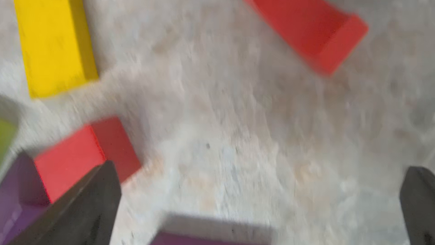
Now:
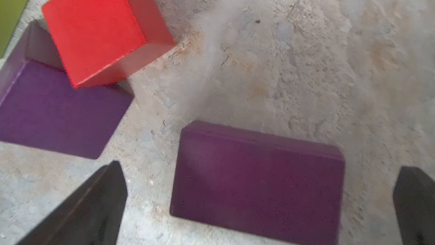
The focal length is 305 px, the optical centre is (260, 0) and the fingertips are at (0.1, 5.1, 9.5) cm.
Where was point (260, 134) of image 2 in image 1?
[210, 241]
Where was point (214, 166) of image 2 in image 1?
out of view
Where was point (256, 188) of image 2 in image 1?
out of view
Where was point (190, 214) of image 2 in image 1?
out of view
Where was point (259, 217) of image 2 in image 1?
out of view
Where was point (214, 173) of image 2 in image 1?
out of view
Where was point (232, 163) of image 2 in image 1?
out of view
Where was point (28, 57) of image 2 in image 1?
[23, 201]
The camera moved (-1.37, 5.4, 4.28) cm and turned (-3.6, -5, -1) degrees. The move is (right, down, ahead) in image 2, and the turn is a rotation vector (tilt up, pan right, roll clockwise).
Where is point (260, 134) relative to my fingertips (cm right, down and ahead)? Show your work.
Match in image 1: (210, 241)
Lens distortion: small, but non-square pixels can throw off triangulation
Estimated depth ≈ 11.8 cm
Right of the camera ≈ 0.0 cm
Down from the camera ≈ 4.8 cm
Offset = (right, down, depth) - fingertips = (0.0, 4.8, 11.8) - (0.1, 5.1, 9.5) = (-0.1, -0.3, 2.3) cm
Between the fingers? no
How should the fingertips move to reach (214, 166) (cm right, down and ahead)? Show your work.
Match in image 1: out of view, so can't triangulate
Estimated depth ≈ 10.3 cm
Right of the camera ≈ -1.6 cm
Down from the camera ≈ 5.2 cm
Offset = (right, down, depth) - fingertips = (-1.6, 5.2, 10.3) - (0.1, 5.1, 9.5) = (-1.7, 0.1, 0.8) cm
Between the fingers? maybe
